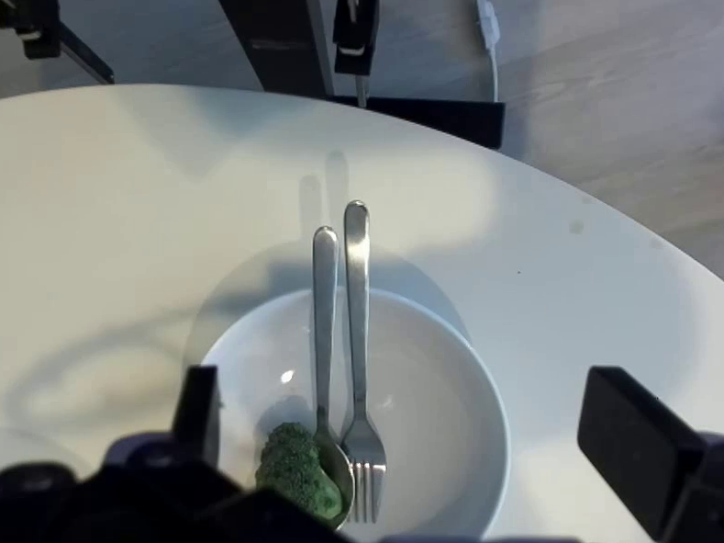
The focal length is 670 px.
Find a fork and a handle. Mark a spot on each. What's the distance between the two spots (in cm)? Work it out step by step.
Fork: at (362, 441), depth ≈ 41.6 cm
Handle: at (354, 211), depth ≈ 40.4 cm
Difference across the image ≈ 14.0 cm
Depth difference = 41.6 − 40.4 = 1.2 cm
Distance = √(difference across the image² + depth difference²) = √(14.0² + 1.2²) = 14.1 cm
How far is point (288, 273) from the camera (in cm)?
42.1
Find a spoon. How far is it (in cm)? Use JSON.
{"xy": [334, 462], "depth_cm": 41.3}
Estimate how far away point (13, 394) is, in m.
0.444
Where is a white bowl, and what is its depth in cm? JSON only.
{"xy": [436, 407], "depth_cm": 41.1}
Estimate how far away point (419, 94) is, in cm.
121.1
